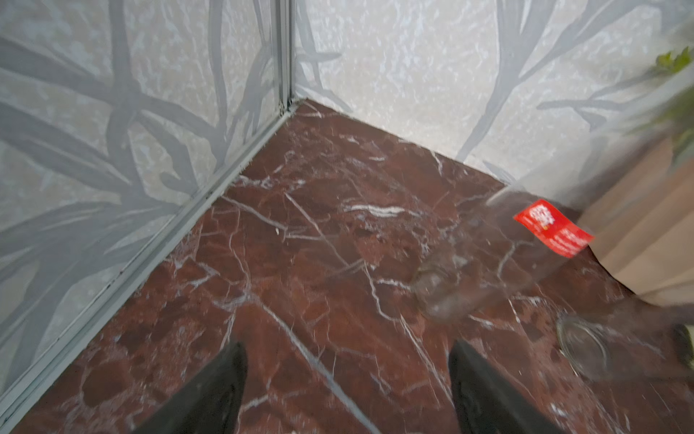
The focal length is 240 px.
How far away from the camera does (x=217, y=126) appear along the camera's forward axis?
15.16 inches

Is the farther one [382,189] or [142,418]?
[382,189]

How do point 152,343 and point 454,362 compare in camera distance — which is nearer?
point 454,362

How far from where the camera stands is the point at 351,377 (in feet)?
0.84

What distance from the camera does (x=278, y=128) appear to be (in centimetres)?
44.0

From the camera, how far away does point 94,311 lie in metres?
0.27

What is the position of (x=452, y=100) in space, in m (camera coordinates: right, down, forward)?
(0.192, -0.194, 0.437)

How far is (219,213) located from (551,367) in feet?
1.51

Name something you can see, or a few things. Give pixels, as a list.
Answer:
- red label band [551, 229]

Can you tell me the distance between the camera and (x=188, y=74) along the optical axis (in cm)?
30.7

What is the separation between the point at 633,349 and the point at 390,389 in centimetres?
35.1

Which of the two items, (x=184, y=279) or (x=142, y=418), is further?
(x=184, y=279)

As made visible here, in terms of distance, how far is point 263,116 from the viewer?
498 millimetres

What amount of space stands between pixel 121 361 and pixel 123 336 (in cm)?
2.2

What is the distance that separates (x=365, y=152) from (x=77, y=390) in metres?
0.44

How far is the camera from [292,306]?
0.28m

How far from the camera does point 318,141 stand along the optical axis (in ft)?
1.45

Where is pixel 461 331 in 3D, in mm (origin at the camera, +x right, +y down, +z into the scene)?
(144, 135, 304)
